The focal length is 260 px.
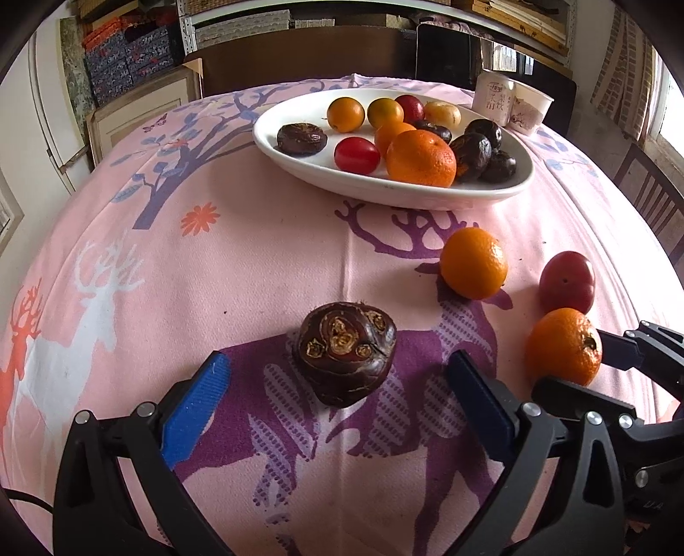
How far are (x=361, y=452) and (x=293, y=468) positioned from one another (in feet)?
0.093

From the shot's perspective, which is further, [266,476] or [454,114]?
[454,114]

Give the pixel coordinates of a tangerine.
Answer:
[564,347]

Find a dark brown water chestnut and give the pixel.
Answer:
(344, 359)

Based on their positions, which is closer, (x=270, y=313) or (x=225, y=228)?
(x=270, y=313)

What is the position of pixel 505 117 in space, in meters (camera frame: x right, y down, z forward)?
(0.263, -0.257, 0.290)

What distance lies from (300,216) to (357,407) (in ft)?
0.390

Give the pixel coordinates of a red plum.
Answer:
(567, 282)

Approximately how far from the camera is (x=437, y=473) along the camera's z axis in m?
0.081

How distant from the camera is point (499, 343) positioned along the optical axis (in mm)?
115

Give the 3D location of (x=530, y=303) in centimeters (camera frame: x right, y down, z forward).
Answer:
(11.6, 1.3, 12.7)

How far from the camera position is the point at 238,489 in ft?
0.254

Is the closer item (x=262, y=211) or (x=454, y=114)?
(x=262, y=211)

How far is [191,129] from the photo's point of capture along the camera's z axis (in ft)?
0.958

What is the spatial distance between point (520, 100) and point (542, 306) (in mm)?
363

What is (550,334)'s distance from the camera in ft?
0.287

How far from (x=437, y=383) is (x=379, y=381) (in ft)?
0.102

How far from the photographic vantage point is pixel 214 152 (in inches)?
9.04

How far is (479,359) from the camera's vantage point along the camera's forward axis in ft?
0.364

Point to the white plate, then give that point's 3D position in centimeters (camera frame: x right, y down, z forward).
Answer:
(385,188), at (2.4, -4.8, 12.7)

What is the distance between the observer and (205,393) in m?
0.085
